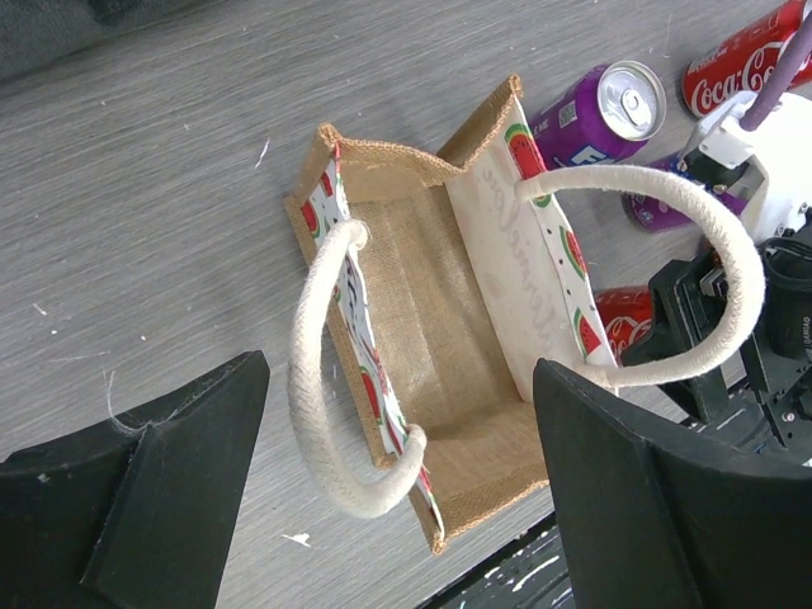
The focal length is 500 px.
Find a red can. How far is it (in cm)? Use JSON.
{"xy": [740, 64], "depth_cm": 41.1}
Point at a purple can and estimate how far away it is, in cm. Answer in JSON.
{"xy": [610, 113], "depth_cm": 32.2}
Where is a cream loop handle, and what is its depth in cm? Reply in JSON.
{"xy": [362, 500], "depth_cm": 15.0}
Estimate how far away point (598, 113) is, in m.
0.322
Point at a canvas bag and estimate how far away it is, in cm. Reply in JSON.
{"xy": [449, 248], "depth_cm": 40.7}
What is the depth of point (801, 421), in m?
0.436
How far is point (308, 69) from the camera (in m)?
0.383
